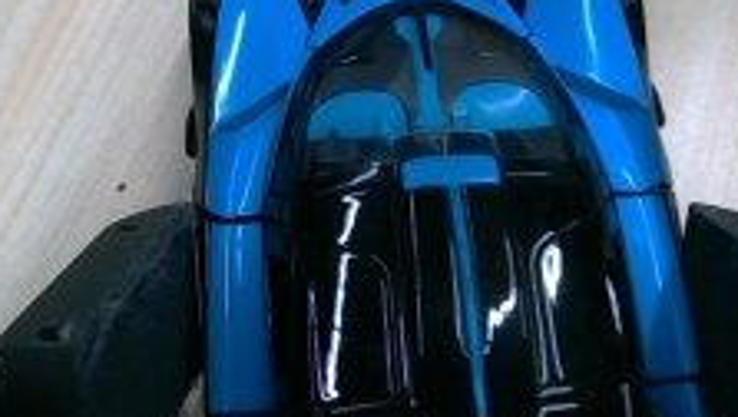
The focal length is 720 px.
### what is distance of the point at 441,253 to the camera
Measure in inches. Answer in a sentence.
The point at 441,253 appears at a camera distance of 2.9 in.

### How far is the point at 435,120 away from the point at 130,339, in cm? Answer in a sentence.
The estimated distance from the point at 130,339 to the point at 435,120 is 4.2 cm.

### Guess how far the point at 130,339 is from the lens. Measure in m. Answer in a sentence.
The camera is separated from the point at 130,339 by 0.069 m.

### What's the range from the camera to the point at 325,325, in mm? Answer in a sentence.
The point at 325,325 appears at a camera distance of 75 mm.

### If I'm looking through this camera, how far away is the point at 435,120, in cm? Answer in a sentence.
Along the camera's viewing axis, the point at 435,120 is 8.7 cm out.

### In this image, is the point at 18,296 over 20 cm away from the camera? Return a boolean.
false

